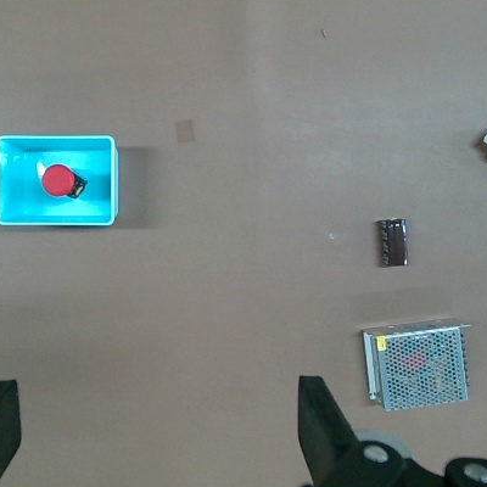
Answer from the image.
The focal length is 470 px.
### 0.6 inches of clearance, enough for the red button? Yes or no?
no

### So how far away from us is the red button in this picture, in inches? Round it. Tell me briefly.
The red button appears at a camera distance of 22 inches.

